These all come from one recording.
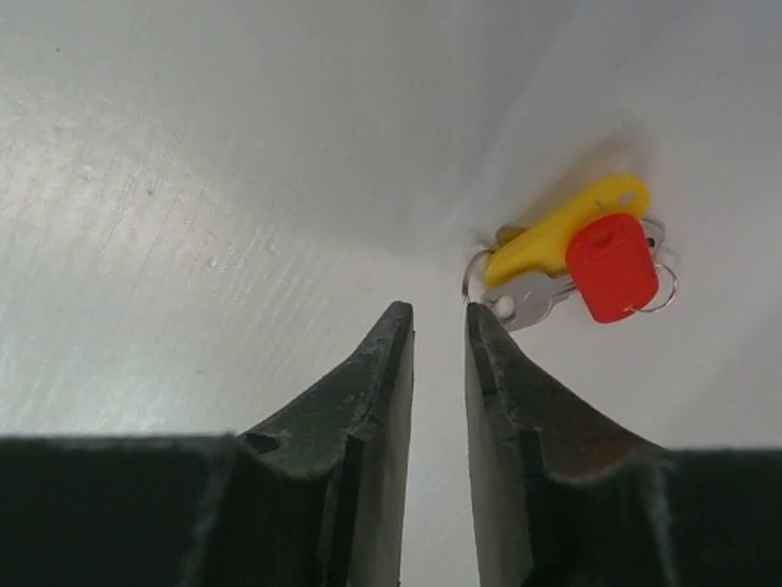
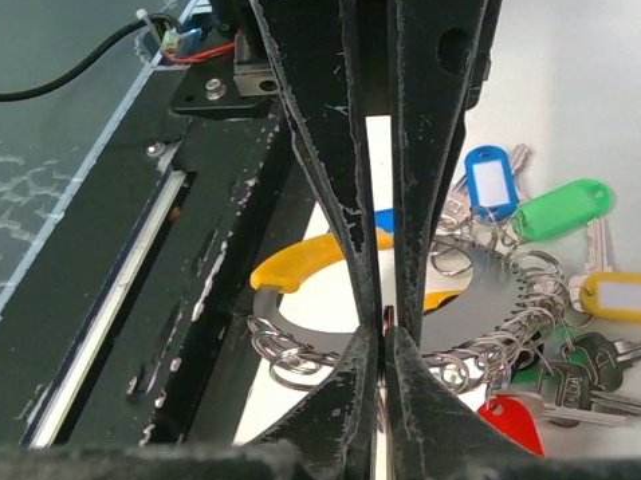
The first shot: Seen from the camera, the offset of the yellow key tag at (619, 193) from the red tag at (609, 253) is 2 mm right, 16 mm up and 2 mm back.
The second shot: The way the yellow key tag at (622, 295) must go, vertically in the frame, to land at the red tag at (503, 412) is down.
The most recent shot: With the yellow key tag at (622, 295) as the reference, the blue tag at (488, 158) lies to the left in the picture.
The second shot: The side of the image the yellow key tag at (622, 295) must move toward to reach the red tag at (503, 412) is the left.
